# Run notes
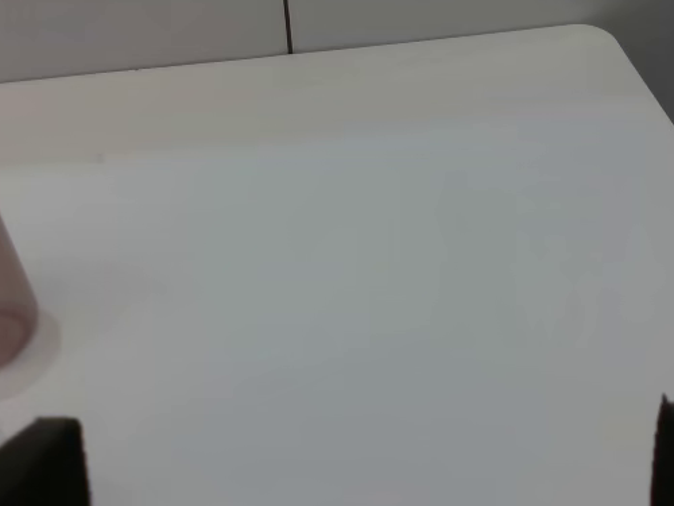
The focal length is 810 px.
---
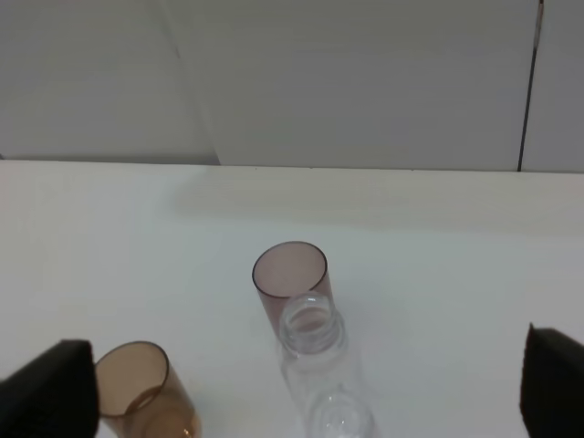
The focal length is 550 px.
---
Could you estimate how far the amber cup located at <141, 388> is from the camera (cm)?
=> 46.5 centimetres.
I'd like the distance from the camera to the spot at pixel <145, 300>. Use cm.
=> 63.0 centimetres.
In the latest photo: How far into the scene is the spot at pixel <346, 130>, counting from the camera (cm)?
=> 69.1 centimetres.
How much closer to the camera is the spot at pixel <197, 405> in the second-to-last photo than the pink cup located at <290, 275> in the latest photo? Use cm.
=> 8.0 centimetres.
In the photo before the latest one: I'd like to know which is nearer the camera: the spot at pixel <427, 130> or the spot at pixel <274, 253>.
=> The spot at pixel <274, 253>.
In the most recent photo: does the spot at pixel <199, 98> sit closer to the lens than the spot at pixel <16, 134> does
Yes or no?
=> Yes.
